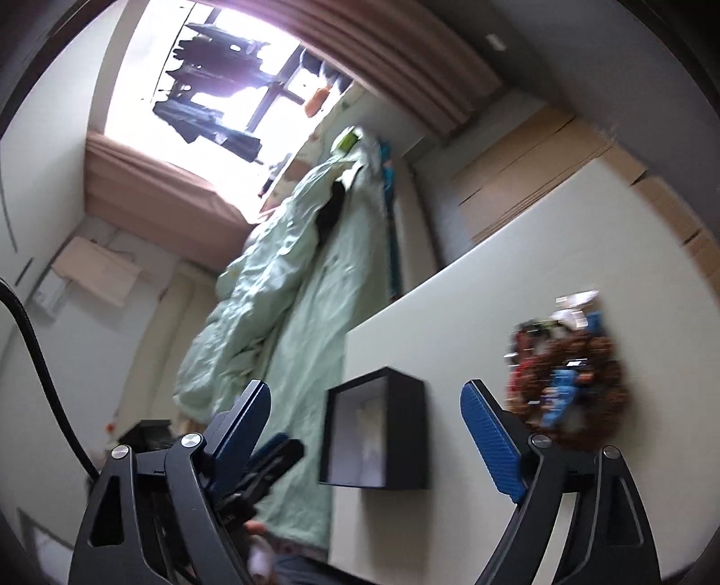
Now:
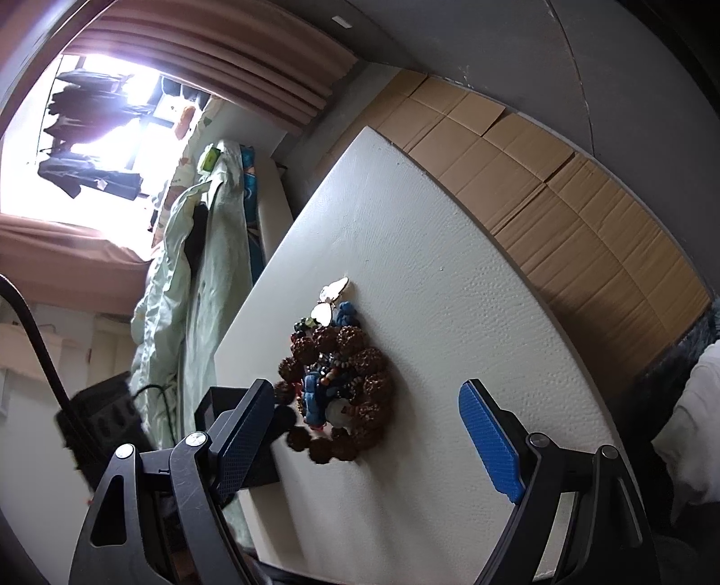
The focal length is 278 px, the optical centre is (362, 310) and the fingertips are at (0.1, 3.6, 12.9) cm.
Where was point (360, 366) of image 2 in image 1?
[609, 378]
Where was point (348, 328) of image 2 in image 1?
[604, 339]
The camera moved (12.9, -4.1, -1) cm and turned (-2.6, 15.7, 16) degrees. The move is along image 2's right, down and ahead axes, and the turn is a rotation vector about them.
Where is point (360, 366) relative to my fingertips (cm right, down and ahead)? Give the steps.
In image 1: (609, 378)
Lens distortion: too large to triangulate
Depth by eye ≈ 16.6 cm
Right of the camera = (x − centre x) × depth ÷ focal length = (360 − 362) × 16.6 ÷ 278 = -0.1 cm
Down from the camera = (y − centre y) × depth ÷ focal length = (366 − 310) × 16.6 ÷ 278 = 3.3 cm
Offset = (right, down, depth) − fingertips = (-0.1, 3.3, 16.6) − (0.1, 3.6, 12.9) = (-0.2, -0.3, 3.7) cm
Between the fingers? no
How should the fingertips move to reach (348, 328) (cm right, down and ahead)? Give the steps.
In image 1: (604, 339)
Lens distortion: too large to triangulate
Depth by eye ≈ 18.1 cm
Right of the camera = (x − centre x) × depth ÷ focal length = (348 − 362) × 18.1 ÷ 278 = -0.9 cm
Down from the camera = (y − centre y) × depth ÷ focal length = (328 − 310) × 18.1 ÷ 278 = 1.2 cm
Offset = (right, down, depth) − fingertips = (-0.9, 1.2, 18.1) − (0.1, 3.6, 12.9) = (-1.0, -2.4, 5.2) cm
Between the fingers? no
